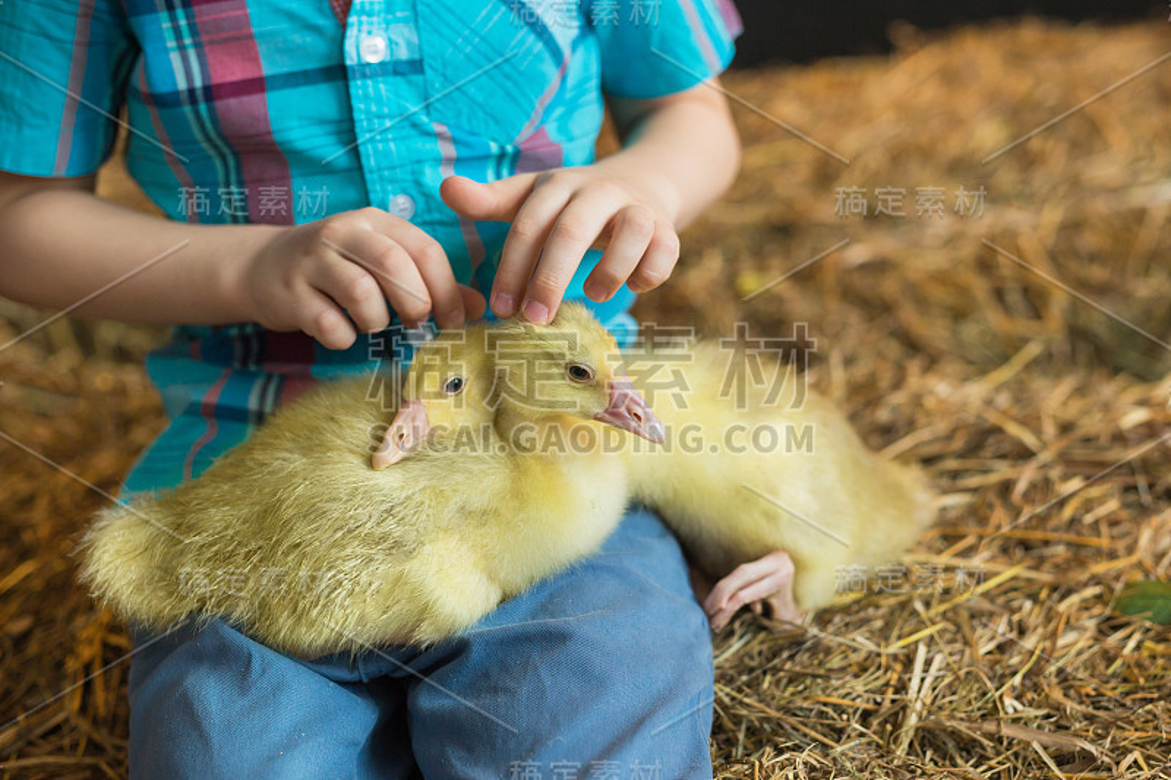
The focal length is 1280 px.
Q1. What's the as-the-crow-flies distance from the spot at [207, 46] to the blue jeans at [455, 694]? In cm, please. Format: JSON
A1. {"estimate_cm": 31.1}

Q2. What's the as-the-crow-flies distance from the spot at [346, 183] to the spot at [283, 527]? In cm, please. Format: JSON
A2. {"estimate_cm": 17.3}

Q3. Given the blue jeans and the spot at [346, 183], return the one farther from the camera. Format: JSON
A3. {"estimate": "spot at [346, 183]"}

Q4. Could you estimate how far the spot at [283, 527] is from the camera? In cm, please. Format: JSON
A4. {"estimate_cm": 52.6}

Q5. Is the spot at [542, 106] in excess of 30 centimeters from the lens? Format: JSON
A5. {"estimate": true}

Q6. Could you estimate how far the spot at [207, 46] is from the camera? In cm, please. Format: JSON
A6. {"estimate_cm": 58.3}

